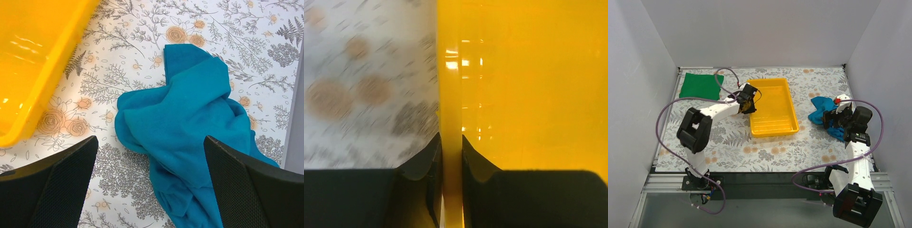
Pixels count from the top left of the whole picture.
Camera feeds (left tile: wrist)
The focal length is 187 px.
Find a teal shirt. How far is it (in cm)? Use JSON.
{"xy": [190, 105], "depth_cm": 20.4}
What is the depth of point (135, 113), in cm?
22.1
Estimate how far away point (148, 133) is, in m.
0.204
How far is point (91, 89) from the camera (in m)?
0.304
